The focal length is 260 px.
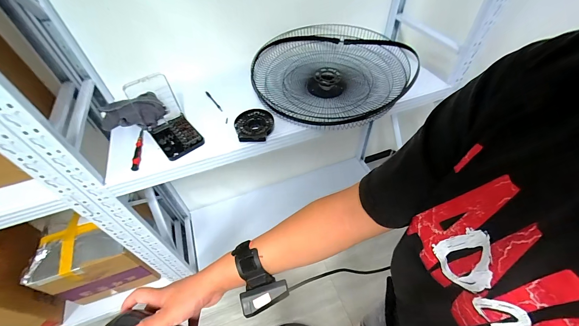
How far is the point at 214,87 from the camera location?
1266mm

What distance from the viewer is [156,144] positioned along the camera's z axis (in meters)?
0.745

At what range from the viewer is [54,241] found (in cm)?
104.4

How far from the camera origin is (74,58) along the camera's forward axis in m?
0.771

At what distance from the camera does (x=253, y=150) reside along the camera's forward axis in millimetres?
769

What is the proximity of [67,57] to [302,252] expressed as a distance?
89.5cm

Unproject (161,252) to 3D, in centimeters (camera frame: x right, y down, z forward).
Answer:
(-48.8, 34.2, 99.2)

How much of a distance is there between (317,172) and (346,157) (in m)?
0.213

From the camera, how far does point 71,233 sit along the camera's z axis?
1095mm

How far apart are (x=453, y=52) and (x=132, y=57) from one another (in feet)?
4.342

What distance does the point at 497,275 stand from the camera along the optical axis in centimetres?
20.9

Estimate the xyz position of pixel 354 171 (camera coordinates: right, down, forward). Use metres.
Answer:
(0.455, 0.058, 1.809)

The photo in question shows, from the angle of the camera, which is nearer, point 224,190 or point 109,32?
point 109,32

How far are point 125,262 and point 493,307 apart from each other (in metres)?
1.247

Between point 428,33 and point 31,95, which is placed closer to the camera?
point 31,95

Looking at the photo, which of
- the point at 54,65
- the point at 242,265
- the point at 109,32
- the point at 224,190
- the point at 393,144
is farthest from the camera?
the point at 393,144

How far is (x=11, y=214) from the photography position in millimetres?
639

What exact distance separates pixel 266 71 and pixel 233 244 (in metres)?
1.109

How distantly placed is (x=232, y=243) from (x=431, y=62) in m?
1.429

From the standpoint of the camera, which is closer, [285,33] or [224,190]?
[285,33]

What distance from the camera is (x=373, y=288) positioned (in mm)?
1325

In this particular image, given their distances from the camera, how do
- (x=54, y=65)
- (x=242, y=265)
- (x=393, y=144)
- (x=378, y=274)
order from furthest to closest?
1. (x=393, y=144)
2. (x=378, y=274)
3. (x=54, y=65)
4. (x=242, y=265)

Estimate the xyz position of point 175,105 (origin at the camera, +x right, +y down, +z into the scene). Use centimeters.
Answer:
(-34.6, -17.4, 78.5)
